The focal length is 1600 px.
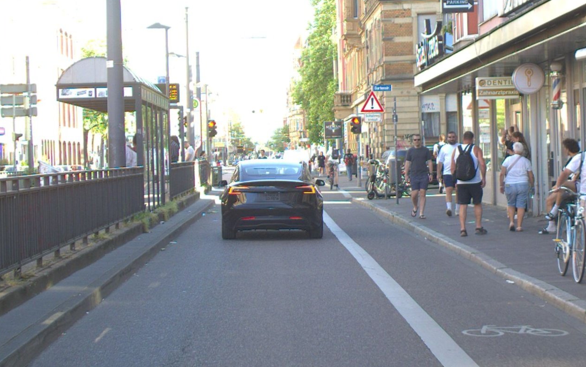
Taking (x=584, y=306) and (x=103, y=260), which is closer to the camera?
(x=584, y=306)

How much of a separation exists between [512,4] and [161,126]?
24.7 ft

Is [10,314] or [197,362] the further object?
[10,314]

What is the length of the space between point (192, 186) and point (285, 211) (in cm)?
1436

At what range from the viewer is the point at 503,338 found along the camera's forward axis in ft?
43.3

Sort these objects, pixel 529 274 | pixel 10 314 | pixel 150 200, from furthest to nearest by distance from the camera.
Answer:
1. pixel 150 200
2. pixel 529 274
3. pixel 10 314

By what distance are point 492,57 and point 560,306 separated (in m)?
16.4

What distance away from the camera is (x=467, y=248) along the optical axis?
81.7 feet

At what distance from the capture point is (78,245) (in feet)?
61.3

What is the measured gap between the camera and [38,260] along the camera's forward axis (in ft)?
51.1

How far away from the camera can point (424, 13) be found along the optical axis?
73.4 m

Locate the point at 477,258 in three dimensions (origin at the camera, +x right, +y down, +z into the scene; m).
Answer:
(2.63, 1.06, 22.83)

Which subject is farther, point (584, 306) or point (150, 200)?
point (150, 200)

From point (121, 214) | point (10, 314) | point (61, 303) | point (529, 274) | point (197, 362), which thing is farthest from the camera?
point (121, 214)

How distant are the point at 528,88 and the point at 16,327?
2157 centimetres

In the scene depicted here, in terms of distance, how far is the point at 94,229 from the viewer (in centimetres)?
2035

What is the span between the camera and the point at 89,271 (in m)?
18.5

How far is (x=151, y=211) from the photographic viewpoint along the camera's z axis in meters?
28.9

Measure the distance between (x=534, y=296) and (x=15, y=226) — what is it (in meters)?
5.79

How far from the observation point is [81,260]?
18124mm

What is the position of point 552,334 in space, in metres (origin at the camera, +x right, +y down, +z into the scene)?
(2.18, 1.26, 13.45)

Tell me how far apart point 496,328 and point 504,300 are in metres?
2.46

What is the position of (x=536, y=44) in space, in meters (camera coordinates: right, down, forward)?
(4.15, -2.35, 27.25)
